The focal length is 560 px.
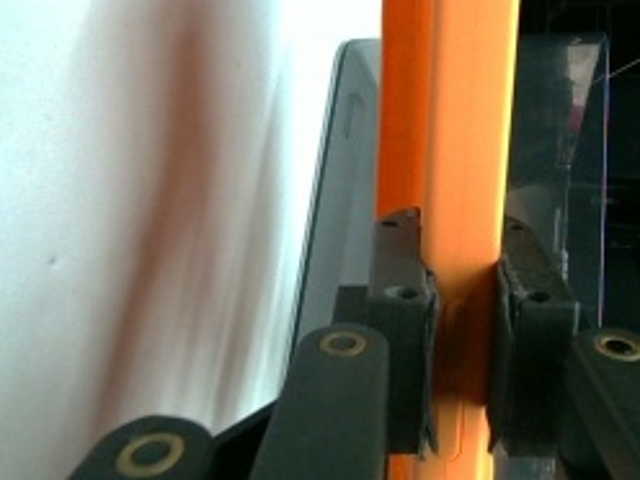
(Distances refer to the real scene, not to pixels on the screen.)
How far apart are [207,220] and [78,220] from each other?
4.1 centimetres

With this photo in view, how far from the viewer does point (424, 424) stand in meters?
0.081

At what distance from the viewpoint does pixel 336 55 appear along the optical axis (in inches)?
8.41

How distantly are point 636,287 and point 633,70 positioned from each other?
0.703m

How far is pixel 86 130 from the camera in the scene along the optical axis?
0.103 m

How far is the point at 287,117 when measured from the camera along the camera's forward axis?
0.180 metres

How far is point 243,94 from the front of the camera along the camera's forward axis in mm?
152

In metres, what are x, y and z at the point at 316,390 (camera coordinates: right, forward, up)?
(0.000, 0.062, -0.016)

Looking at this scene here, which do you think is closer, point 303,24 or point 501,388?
point 501,388

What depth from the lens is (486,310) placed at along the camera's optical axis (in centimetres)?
8.3

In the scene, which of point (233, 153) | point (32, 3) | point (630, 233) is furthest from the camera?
point (630, 233)

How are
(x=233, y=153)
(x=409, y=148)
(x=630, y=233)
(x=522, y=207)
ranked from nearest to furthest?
(x=409, y=148) → (x=233, y=153) → (x=522, y=207) → (x=630, y=233)

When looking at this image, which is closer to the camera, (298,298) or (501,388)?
(501,388)

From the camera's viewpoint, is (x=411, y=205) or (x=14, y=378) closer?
(x=14, y=378)

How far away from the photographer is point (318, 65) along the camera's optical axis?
7.82 inches

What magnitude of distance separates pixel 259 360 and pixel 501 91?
0.121m

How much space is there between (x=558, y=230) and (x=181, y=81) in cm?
11.9

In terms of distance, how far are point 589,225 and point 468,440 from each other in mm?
109

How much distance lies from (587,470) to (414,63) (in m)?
0.085

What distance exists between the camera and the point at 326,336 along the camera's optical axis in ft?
0.237

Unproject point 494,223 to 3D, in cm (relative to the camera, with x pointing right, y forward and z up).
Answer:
(2.6, 8.1, 0.2)

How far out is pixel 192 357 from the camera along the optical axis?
0.141 metres

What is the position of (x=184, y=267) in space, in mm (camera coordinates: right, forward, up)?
(-31, 135, -6)
